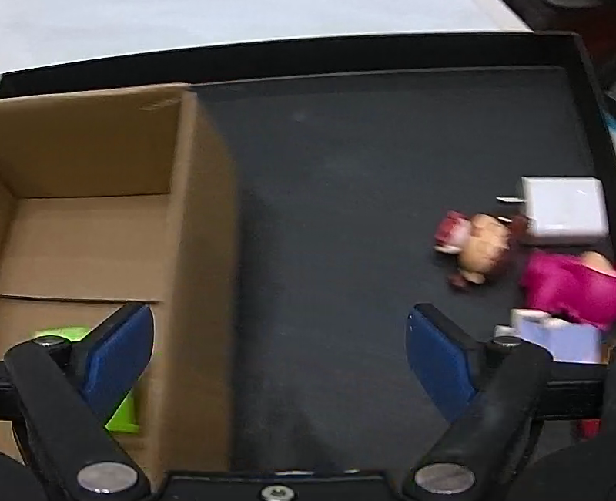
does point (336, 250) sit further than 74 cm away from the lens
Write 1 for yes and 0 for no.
0
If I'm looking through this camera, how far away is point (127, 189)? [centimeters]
Maybe 33 cm.
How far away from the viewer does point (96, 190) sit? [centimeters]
It's 33 cm away.
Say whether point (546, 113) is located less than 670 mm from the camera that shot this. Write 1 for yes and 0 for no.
1
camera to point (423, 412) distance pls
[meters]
0.29 m, roughly.
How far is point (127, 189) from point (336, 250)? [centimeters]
Somewhere around 13 cm.
